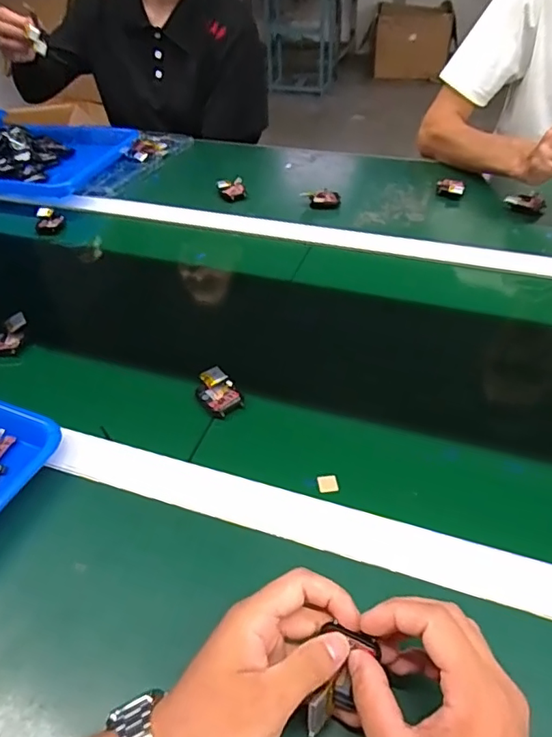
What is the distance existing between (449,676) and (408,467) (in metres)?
0.238

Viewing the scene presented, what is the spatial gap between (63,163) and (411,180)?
1.876 ft

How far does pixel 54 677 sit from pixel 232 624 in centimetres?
14.2

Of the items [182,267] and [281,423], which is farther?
[182,267]

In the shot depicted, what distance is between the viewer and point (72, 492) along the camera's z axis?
0.442 meters

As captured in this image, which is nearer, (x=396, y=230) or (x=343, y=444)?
(x=343, y=444)

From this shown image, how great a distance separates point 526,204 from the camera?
75.6 cm

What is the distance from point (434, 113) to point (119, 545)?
83.5 cm

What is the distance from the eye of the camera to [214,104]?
3.447 feet

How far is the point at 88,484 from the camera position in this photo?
17.59 inches

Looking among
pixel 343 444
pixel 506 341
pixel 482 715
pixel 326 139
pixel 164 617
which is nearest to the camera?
pixel 482 715

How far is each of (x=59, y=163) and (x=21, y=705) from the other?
799mm

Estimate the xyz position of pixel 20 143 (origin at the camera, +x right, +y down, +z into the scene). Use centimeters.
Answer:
(-44.6, -39.4, 92.5)

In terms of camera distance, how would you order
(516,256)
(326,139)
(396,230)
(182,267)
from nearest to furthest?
1. (516,256)
2. (396,230)
3. (182,267)
4. (326,139)

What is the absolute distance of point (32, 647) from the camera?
1.168ft

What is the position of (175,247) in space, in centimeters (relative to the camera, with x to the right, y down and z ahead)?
(-24.0, -29.1, 126.8)

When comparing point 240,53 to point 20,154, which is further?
point 240,53

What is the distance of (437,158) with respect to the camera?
904mm

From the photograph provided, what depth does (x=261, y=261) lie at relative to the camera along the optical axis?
1323 millimetres

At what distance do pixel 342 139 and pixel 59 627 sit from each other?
2.586 meters

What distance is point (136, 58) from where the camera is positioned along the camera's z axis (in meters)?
1.037

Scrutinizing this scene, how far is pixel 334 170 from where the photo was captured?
0.885 metres

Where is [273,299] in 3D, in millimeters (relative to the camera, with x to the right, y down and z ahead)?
(-6, -179, 1365)
